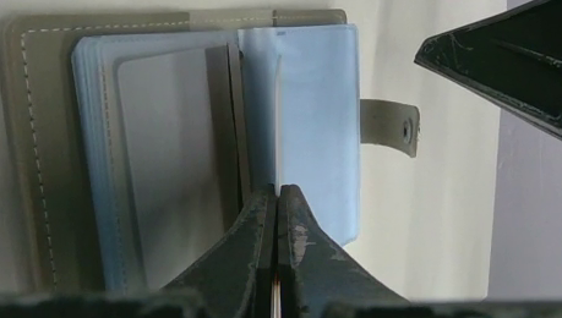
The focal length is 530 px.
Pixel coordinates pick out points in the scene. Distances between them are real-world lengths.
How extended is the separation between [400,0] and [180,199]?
0.217m

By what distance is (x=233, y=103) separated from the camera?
0.555 ft

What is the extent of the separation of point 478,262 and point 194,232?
44.6cm

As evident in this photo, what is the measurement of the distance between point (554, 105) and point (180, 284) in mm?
188

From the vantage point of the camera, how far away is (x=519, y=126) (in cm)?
65.0

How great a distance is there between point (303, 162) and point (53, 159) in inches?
3.70

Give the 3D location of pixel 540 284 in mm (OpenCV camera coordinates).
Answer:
(307, 148, 628)

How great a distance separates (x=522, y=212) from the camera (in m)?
0.642

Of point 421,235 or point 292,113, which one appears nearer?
point 292,113

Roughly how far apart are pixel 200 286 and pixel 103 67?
2.62 inches

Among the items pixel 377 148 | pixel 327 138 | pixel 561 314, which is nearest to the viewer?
pixel 561 314

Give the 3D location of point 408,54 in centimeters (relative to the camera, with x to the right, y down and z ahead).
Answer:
(7.9, -6.5, 32.6)

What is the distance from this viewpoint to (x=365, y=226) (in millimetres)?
286

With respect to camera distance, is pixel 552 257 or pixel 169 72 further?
pixel 552 257

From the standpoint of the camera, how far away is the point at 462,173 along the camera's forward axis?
460 mm

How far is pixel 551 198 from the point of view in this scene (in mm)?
624

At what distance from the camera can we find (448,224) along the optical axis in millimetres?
431

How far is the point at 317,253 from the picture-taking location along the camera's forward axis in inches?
3.76

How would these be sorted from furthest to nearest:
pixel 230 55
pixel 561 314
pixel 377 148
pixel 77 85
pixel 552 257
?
pixel 552 257 > pixel 377 148 > pixel 230 55 > pixel 77 85 > pixel 561 314

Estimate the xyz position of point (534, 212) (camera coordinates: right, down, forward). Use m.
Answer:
(0.304, 0.063, 0.634)

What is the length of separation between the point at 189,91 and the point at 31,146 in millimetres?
47

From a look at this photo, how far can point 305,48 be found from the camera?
0.188 m

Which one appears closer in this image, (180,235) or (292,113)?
(180,235)
